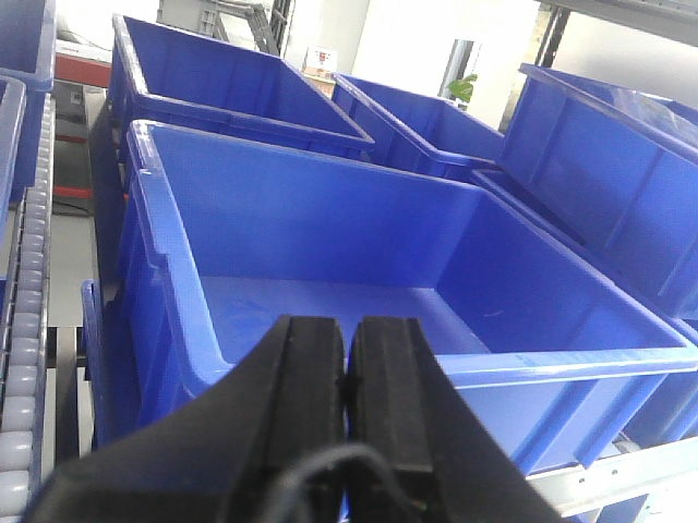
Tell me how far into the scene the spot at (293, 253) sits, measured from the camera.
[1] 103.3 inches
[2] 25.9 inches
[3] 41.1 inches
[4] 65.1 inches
2
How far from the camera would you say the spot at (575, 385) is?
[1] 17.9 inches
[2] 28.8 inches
1
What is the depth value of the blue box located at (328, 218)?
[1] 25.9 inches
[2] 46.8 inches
1
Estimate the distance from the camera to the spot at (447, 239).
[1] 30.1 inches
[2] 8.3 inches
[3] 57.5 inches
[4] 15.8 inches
1
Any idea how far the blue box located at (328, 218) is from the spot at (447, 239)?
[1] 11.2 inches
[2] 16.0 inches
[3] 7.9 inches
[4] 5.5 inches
3
